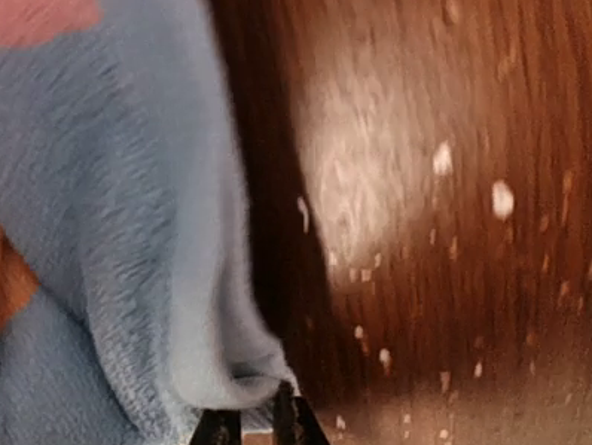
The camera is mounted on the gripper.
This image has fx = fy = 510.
in gripper frame, up/down to the towel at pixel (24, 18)?
(A) 0.078 m up
(B) 0.078 m down
-> (A)
The towel - right of the hand or not?
(A) No
(B) Yes
-> (A)
Report the depth value at the towel.
(A) 0.311 m
(B) 0.143 m
(C) 0.677 m
(D) 0.066 m
-> (D)
